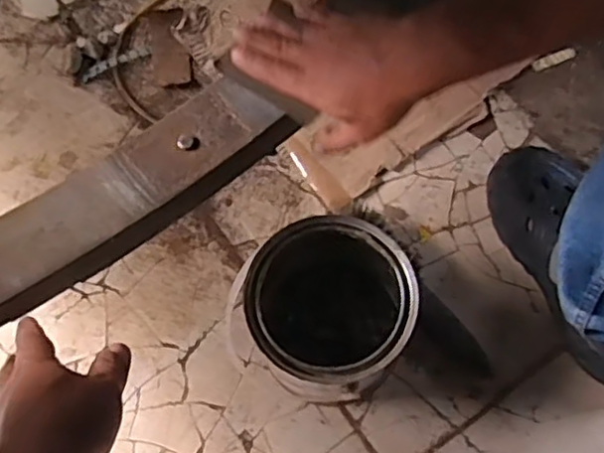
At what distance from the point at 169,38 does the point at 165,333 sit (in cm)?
38.3

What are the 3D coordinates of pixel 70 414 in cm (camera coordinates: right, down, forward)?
(-11.4, 9.3, 31.7)

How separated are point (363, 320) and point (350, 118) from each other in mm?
270

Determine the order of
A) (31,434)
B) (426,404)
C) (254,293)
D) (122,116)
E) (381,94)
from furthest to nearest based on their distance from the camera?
1. (122,116)
2. (426,404)
3. (254,293)
4. (381,94)
5. (31,434)

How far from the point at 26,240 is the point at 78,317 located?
282mm

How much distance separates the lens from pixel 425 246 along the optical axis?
73.3cm

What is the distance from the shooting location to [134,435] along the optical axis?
26.50 inches

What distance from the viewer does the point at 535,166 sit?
0.710m

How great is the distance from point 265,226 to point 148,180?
276 mm

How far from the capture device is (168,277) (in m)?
0.734

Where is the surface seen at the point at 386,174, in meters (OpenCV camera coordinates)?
(0.102, -0.062, 0.769)

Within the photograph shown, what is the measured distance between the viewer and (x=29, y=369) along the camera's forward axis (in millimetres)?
352

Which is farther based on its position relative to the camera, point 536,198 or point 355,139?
point 536,198

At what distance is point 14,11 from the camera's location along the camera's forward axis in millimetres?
863

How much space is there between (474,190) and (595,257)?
21.1cm

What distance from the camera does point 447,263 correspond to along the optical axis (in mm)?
722

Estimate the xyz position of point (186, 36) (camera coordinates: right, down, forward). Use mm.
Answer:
(-149, -245, 828)

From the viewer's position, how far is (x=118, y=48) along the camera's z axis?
83.7 centimetres

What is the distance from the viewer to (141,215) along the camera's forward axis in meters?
0.478

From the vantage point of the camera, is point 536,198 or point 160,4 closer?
point 536,198

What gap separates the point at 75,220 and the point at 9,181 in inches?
14.36

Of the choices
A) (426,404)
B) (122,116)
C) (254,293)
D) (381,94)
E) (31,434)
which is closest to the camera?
(31,434)

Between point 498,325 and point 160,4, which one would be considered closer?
point 498,325
